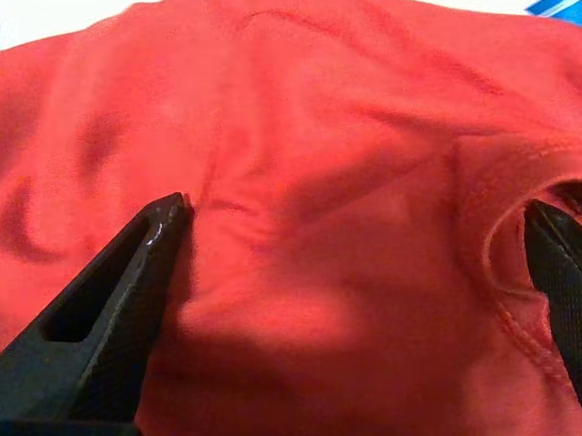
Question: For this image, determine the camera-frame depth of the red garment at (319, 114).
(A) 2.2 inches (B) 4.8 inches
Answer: B

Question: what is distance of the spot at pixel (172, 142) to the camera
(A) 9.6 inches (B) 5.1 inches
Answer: B

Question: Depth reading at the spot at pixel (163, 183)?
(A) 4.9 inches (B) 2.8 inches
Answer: A

